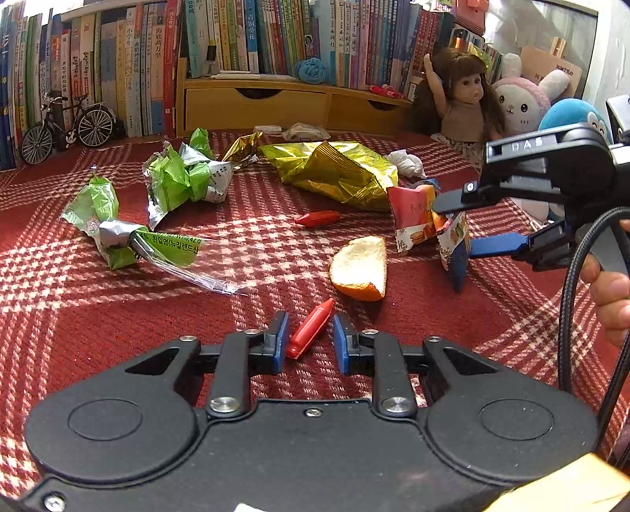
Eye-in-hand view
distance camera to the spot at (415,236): 24 cm
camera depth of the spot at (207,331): 15 cm
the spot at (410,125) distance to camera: 52 cm
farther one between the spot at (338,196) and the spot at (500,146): the spot at (338,196)
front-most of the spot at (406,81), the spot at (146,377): the spot at (146,377)
